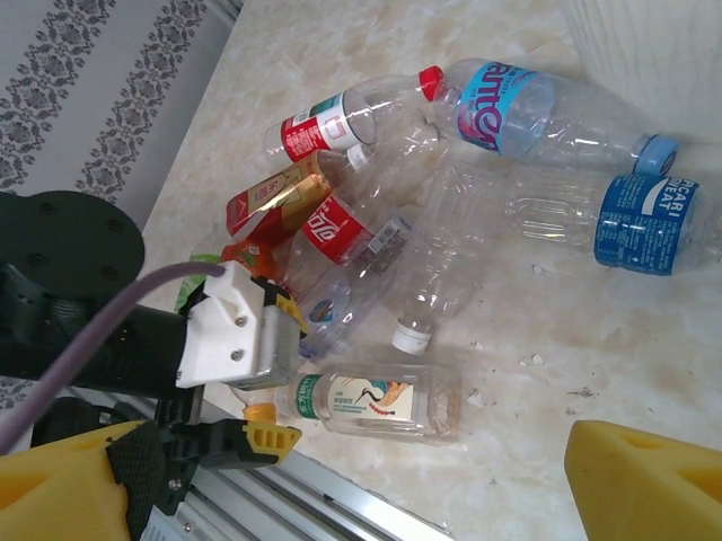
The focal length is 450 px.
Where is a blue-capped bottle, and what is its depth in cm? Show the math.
Position in the image: (533, 117)
Edge pixels: (435, 93), (675, 153)
Size in pixels = √((675 − 435)² + (153 − 93)²) = 247 px
True size ≈ 20.5 cm
Distance = focal length × true size ÷ size in pixels = 450 × 20.5 ÷ 247 = 37.3 cm
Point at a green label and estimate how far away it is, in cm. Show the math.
Position in the image: (305, 393)
Edge pixels: (306, 417), (308, 375)
Size in pixels = √((308 − 306)² + (417 − 375)²) = 42 px
True size ≈ 3.5 cm
Distance = focal length × true size ÷ size in pixels = 450 × 3.5 ÷ 42 = 37.5 cm
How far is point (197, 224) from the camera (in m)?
0.67
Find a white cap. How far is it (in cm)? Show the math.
Position in the image: (410, 340)
Edge pixels: (394, 334), (426, 346)
Size in pixels = √((426 − 394)² + (346 − 334)²) = 34 px
True size ≈ 2.9 cm
Distance = focal length × true size ÷ size in pixels = 450 × 2.9 ÷ 34 = 38.4 cm
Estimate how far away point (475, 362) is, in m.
0.36
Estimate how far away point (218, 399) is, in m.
0.51
